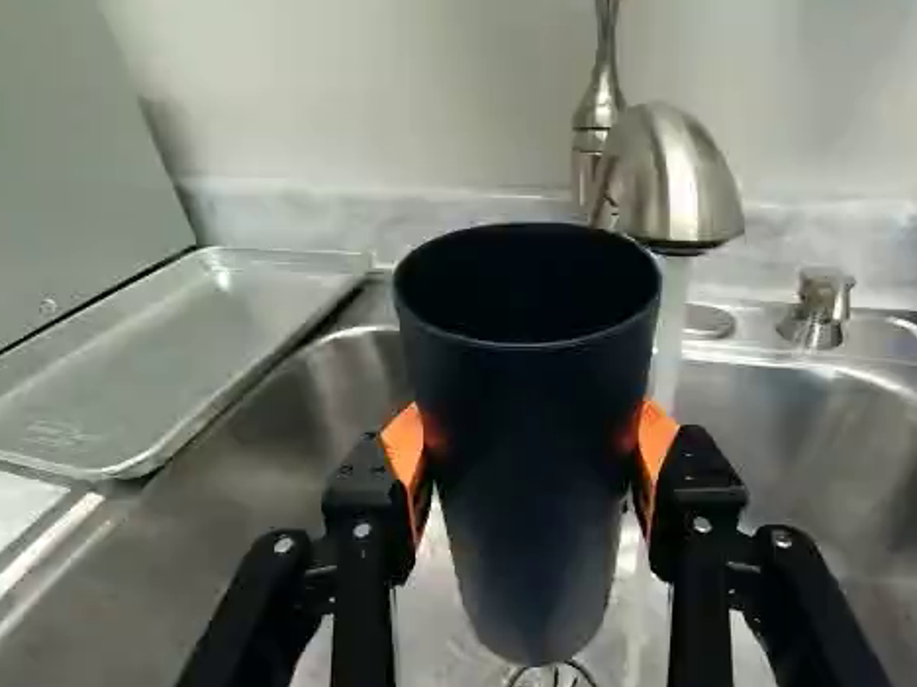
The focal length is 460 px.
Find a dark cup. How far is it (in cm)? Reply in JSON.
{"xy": [530, 318], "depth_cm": 18.4}
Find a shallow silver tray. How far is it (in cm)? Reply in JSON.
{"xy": [93, 400], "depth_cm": 37.0}
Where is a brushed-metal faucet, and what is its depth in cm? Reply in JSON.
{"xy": [651, 175], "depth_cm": 19.3}
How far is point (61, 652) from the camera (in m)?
0.24
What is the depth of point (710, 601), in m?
0.10
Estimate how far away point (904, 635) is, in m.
0.31
